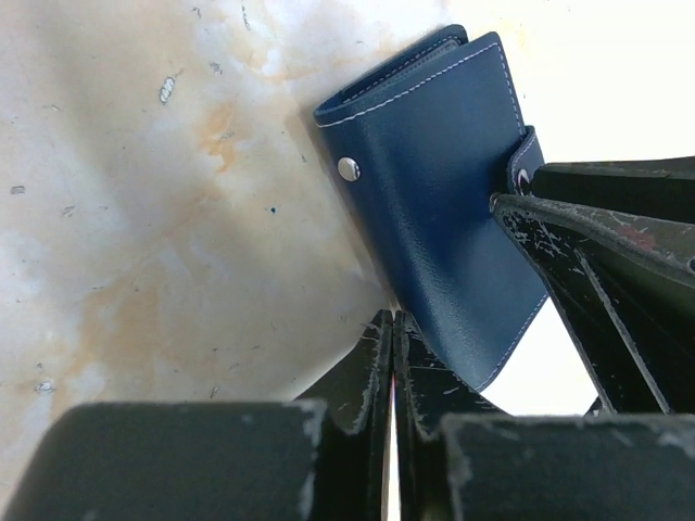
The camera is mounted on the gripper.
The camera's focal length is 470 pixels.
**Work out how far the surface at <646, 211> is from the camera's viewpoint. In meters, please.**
~0.124 m.

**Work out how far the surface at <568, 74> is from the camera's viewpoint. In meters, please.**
~0.209 m.

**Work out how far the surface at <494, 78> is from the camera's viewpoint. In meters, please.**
~0.151 m.

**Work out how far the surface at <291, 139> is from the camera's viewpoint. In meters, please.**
~0.126 m.

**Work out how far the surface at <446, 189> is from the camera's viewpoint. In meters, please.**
~0.142 m.

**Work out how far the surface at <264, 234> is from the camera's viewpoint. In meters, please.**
~0.124 m.

